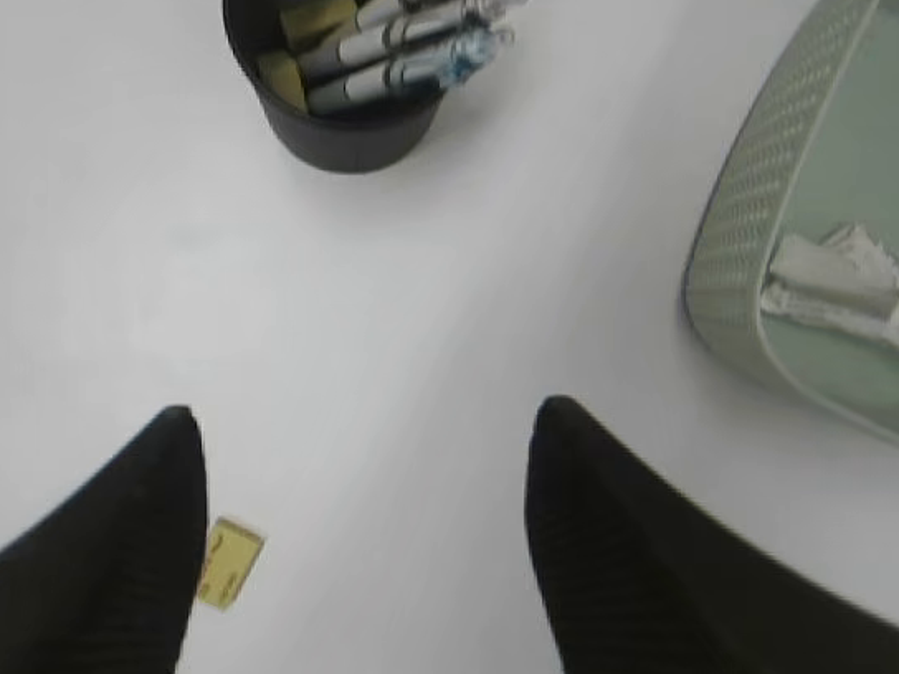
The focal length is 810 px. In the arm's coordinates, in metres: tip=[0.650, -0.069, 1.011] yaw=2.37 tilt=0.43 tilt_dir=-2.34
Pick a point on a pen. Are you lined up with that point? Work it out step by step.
Pen: at (485, 4)
Where the gripper would land: (362, 353)
Offset right in the picture ≈ 0.036 m
Offset up in the picture ≈ 0.112 m
Picture right, in the arm's axes = (cos(yaw), sin(yaw)) = (cos(2.37), sin(2.37)) = (-0.717, 0.697)
Picture up, in the arm's axes = (-sin(yaw), cos(yaw)) = (-0.697, -0.717)
Move = offset right × picture right + offset up × picture up = 0.036 × (-0.717, 0.697) + 0.112 × (-0.697, -0.717) = (-0.104, -0.055) m
Target = tip + move = (0.650, -0.069) + (-0.104, -0.055) = (0.546, -0.124) m
Length of the move = √((-0.104)² + (-0.055)²) = 0.118 m
Lined up (within 0.02 m)? 0.118 ≥ 0.02, so no
